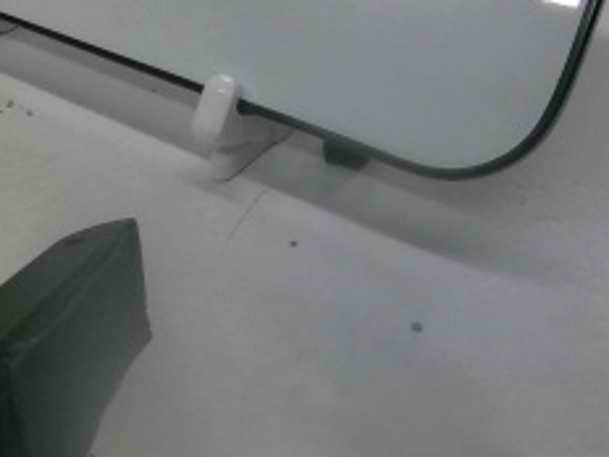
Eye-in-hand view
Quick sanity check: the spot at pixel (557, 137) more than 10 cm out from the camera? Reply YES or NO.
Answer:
YES.
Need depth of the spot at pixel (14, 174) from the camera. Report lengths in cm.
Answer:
20.7 cm.
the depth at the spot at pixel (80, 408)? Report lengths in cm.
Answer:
7.5 cm.
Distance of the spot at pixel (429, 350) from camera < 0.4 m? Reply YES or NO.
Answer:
YES.
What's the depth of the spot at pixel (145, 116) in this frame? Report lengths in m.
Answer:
0.226 m.
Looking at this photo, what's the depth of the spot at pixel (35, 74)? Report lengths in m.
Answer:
0.253 m.
